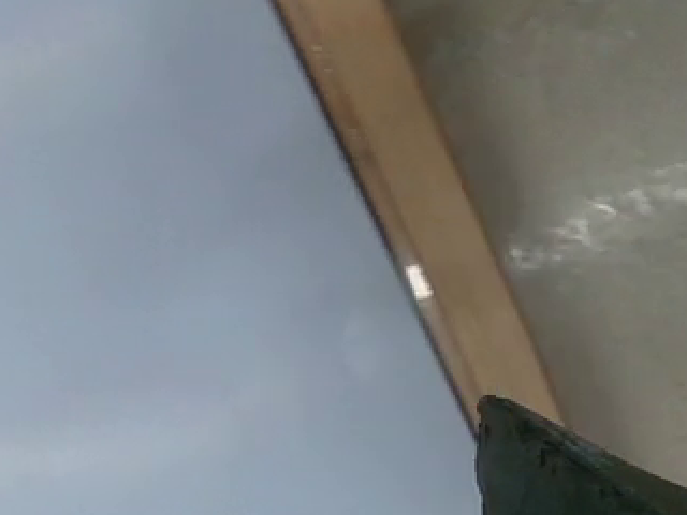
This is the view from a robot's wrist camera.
Need depth of point (295, 59) from the camera. Report lengths in inches.
About 8.1 inches
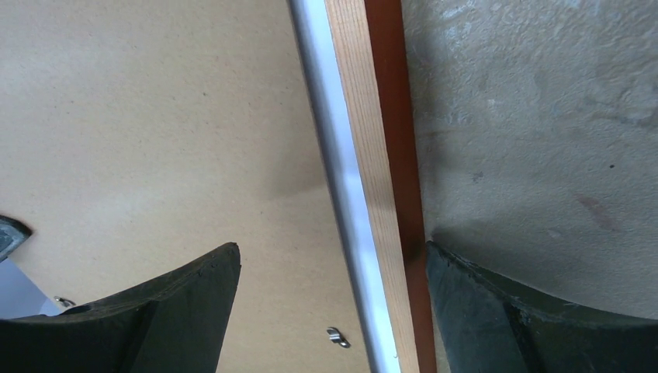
Need depth of point (472, 151) from the camera. Report lengths in inches.
About 4.5 inches
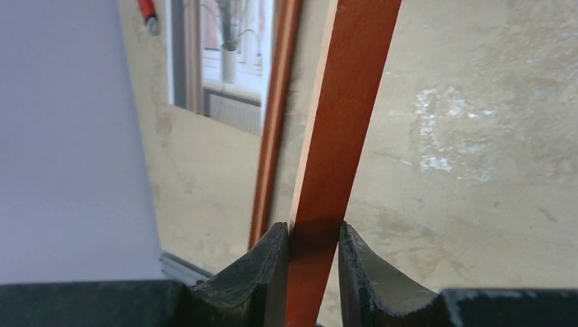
Need depth of point (167, 230) from the camera. Report lengths in inches.
About 33.4 inches
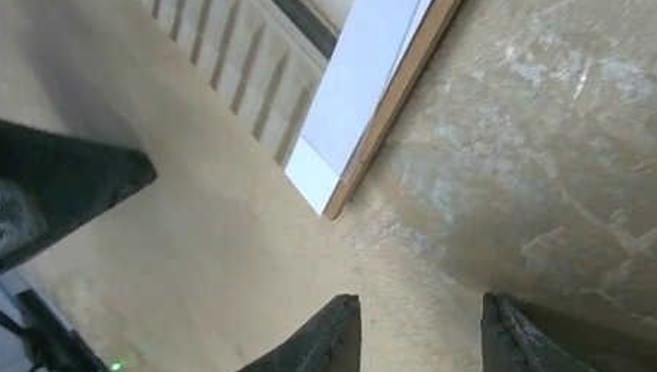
Need depth of point (531, 128) from the camera. Report lengths in inches.
About 4.8 inches
